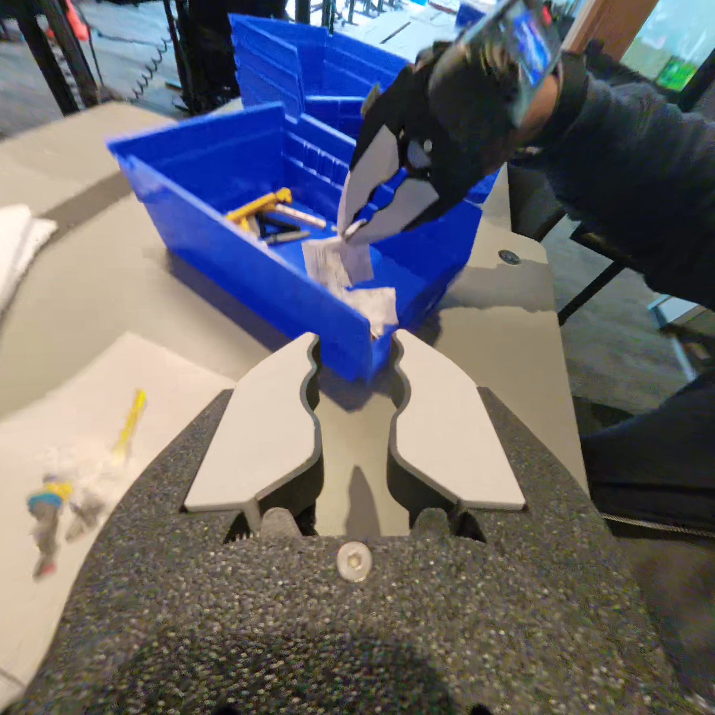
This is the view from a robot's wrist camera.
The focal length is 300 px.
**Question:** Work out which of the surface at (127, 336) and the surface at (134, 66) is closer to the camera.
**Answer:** the surface at (127, 336)

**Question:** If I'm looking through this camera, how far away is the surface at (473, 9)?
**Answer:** 278.9 centimetres

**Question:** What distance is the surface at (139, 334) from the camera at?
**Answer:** 27.2 centimetres

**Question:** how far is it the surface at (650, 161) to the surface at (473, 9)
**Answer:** 407.3 centimetres

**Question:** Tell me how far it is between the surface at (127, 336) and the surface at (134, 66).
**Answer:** 383.4 centimetres

